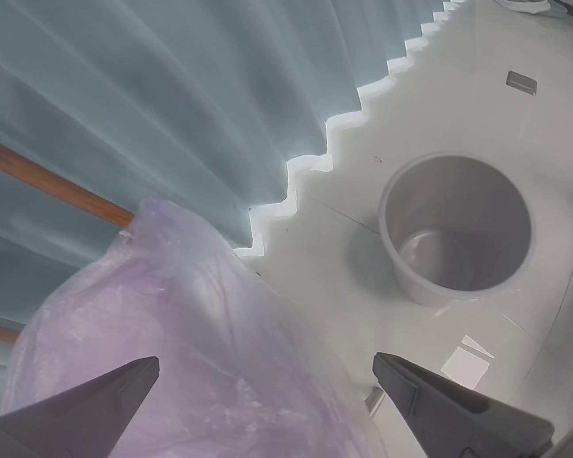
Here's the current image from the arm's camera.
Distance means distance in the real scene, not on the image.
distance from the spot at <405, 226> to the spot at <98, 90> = 72.0 centimeters.
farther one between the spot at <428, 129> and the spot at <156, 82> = The spot at <428, 129>.
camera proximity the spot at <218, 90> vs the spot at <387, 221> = The spot at <387, 221>.
